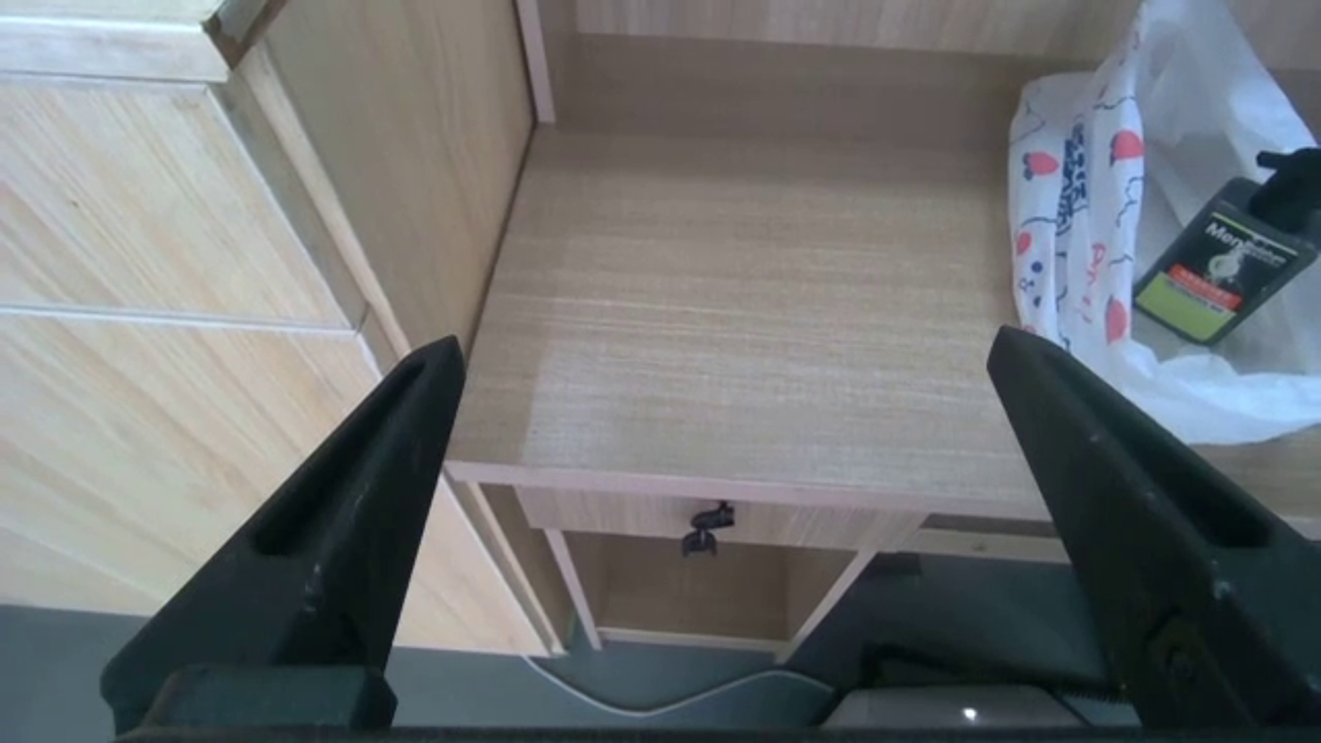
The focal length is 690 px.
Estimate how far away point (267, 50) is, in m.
0.216
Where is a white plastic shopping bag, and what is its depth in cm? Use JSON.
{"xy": [1084, 188], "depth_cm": 44.2}
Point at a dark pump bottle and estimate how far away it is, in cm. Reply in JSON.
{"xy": [1214, 259], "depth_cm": 41.2}
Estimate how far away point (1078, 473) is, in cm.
10.3
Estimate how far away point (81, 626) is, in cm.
101.7
